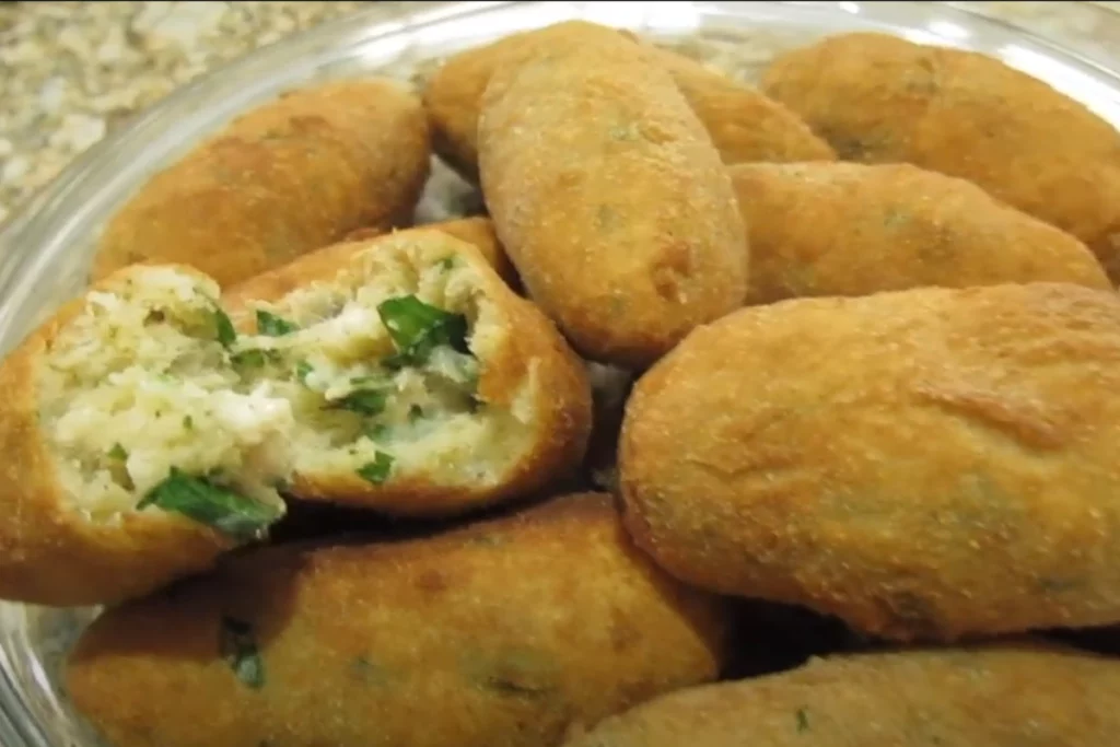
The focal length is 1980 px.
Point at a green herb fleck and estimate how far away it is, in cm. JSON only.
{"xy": [211, 505], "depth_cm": 28.6}
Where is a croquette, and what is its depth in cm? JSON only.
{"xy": [696, 82], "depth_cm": 36.8}
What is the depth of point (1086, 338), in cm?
28.5
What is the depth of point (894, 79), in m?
0.38
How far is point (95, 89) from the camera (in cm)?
44.9
